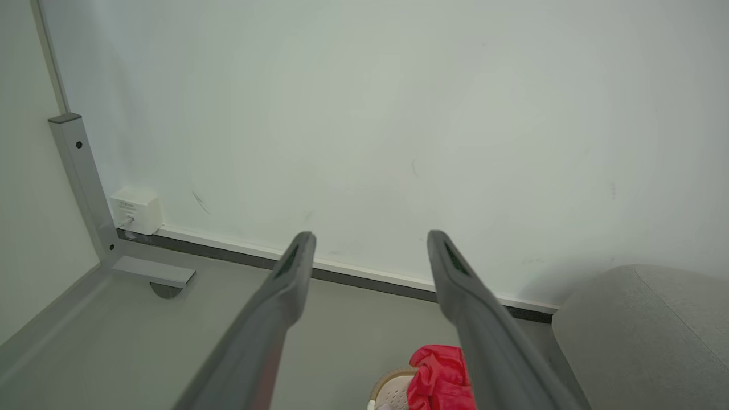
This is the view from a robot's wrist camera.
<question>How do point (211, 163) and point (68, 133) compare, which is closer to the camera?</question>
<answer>point (68, 133)</answer>
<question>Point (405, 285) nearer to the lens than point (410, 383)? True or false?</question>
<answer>false</answer>
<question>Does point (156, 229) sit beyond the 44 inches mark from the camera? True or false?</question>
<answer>false</answer>
